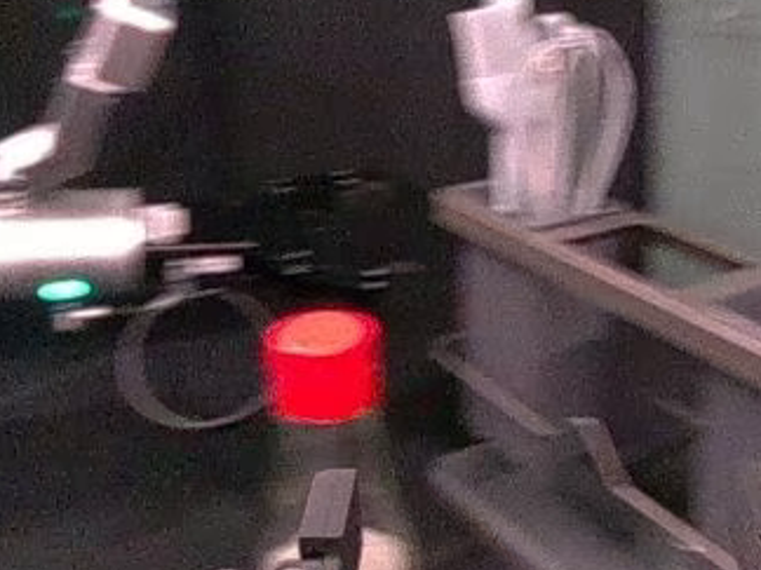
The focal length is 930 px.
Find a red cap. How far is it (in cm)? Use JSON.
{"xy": [320, 350], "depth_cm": 25.6}
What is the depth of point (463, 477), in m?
0.47
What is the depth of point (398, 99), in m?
1.02
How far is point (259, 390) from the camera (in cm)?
56.5
